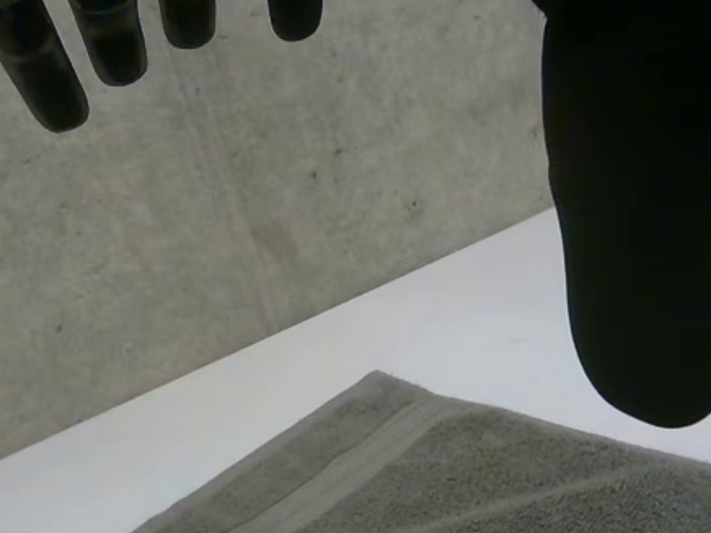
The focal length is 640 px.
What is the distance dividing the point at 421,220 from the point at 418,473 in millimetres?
435

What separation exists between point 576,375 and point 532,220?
41.4 centimetres

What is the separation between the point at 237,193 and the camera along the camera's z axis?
679 mm

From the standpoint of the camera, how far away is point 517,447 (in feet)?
1.29

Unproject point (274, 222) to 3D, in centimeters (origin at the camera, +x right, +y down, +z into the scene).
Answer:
(-8.9, -4.8, 70.4)

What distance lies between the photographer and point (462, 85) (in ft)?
2.57

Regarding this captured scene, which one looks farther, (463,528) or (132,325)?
(132,325)

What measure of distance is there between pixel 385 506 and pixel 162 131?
43.5 centimetres

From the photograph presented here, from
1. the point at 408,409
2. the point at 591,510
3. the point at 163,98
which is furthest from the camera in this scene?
the point at 163,98

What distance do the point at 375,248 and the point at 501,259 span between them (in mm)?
145

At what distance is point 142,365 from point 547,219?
0.53m

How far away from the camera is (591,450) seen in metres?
0.37

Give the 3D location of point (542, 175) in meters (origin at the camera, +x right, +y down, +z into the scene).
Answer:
(0.245, -0.120, 0.862)

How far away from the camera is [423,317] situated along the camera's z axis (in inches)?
25.30

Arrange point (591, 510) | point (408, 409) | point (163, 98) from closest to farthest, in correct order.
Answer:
point (591, 510)
point (408, 409)
point (163, 98)

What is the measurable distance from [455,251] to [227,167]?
31.0 centimetres

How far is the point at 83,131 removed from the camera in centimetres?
60.2

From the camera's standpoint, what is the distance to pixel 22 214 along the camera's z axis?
0.59m

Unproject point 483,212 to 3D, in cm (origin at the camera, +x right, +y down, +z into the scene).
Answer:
(16.2, -6.8, 82.6)

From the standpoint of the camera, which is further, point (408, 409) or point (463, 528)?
point (408, 409)

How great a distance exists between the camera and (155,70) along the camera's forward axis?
0.62m

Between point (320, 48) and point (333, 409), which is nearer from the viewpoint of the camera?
point (333, 409)

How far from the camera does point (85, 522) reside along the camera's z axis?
0.46 m
